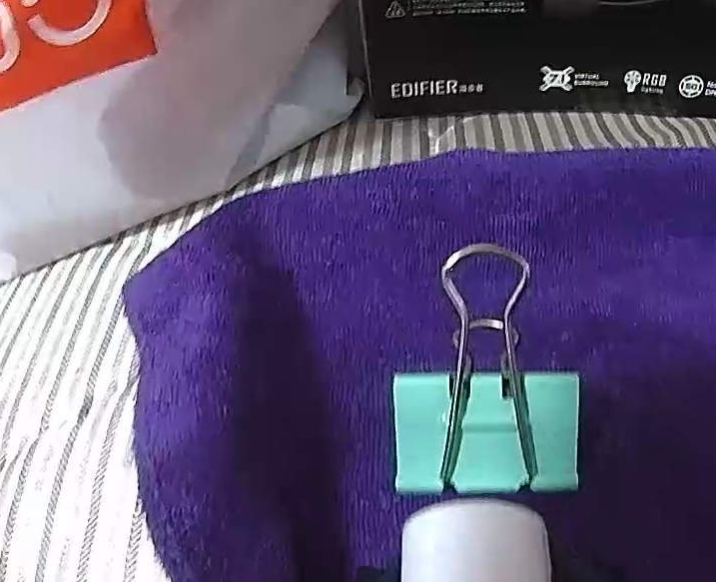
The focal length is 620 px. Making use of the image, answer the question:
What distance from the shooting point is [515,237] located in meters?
0.171

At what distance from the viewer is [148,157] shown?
8.38 inches

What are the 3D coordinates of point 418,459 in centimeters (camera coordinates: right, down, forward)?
(1.3, 3.7, 13.1)

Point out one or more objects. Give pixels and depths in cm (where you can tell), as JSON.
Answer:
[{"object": "white Miniso bag", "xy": [40, 6]}, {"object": "teal binder clip", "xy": [486, 430], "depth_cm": 12.8}]

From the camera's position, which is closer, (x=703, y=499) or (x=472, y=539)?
(x=472, y=539)

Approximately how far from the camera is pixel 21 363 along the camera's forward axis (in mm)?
206

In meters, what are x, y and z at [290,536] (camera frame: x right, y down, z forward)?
(-0.015, 0.049, 0.118)

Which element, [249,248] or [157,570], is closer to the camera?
[157,570]

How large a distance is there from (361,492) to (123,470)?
0.245 ft

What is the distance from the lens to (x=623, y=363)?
150 millimetres

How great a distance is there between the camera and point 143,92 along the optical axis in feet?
0.619

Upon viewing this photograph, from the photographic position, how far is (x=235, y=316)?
147 millimetres

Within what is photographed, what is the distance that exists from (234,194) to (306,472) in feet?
0.486

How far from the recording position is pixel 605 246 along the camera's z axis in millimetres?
171

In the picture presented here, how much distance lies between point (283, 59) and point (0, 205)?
0.395ft

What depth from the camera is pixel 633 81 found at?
0.247 m

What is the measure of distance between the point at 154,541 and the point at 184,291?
0.222 feet

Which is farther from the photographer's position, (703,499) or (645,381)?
(645,381)
